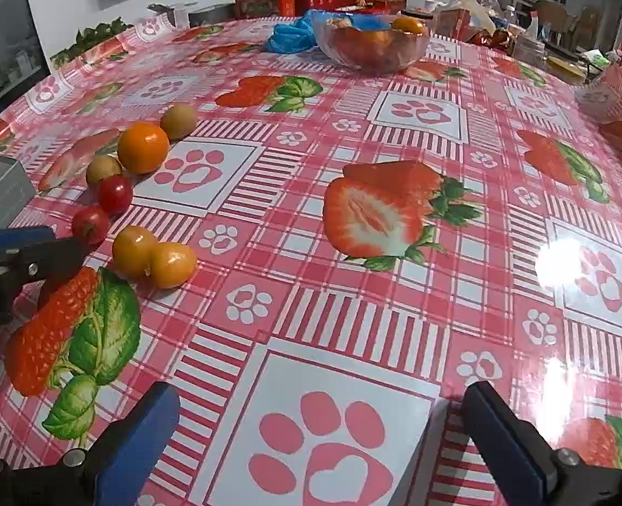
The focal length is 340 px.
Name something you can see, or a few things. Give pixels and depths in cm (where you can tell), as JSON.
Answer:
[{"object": "clear bowl", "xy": [372, 45]}, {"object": "blue bag", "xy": [289, 35], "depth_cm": 34.3}]

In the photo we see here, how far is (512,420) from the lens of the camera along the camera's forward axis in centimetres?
7.3

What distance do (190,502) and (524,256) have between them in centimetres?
18.5

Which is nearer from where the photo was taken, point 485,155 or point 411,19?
point 485,155

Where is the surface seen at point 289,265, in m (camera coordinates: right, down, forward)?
(-0.009, 0.005, 0.147)

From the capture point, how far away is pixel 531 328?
0.122m

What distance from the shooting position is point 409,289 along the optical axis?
0.137m

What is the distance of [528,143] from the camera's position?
22.5 cm

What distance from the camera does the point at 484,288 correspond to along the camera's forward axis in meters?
0.137

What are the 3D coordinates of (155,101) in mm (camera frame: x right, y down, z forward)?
(-151, -152, 281)

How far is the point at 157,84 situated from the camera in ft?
1.039

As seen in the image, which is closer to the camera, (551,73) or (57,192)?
(57,192)

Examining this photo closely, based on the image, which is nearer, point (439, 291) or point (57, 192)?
point (439, 291)

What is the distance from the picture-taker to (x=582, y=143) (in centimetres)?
24.0

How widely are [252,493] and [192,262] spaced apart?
0.321 ft

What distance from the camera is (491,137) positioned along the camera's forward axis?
224mm

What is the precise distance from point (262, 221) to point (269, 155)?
0.195 feet

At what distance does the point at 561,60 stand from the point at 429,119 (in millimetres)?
746
